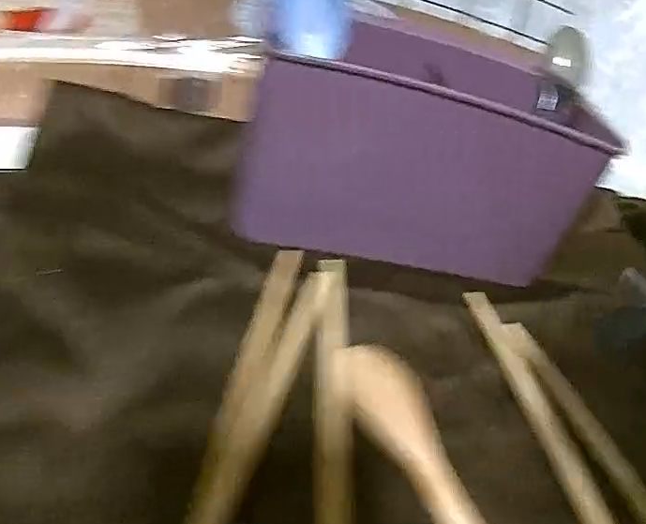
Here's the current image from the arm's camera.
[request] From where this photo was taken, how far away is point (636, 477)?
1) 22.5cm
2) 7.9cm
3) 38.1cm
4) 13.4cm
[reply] 1)
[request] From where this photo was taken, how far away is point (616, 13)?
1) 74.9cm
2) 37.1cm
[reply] 2)
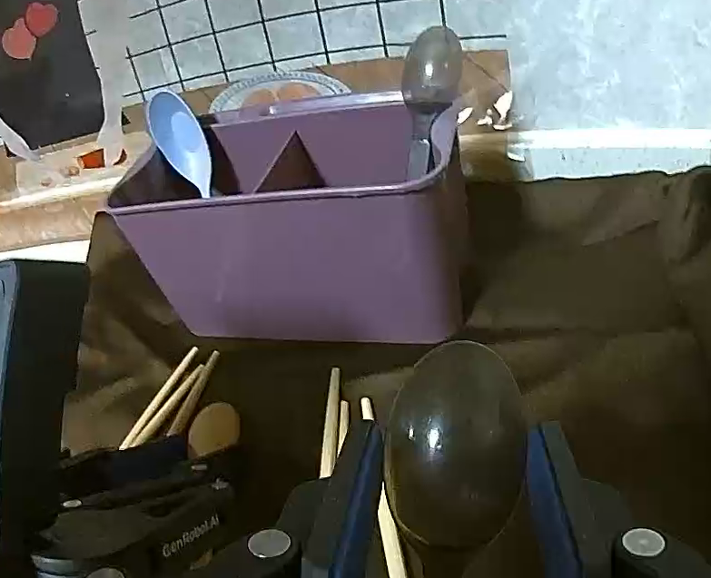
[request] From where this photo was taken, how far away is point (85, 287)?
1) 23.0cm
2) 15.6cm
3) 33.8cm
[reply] 2)
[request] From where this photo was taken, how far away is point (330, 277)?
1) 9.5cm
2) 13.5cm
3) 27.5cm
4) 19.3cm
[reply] 3)
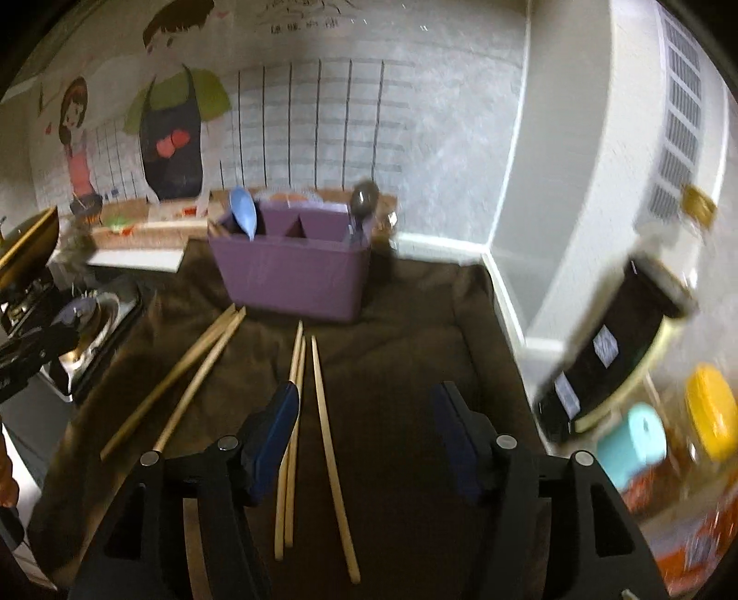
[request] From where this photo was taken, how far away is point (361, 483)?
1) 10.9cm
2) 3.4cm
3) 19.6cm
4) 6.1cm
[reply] 3)
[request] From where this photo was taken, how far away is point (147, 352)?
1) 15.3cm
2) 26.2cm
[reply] 2)
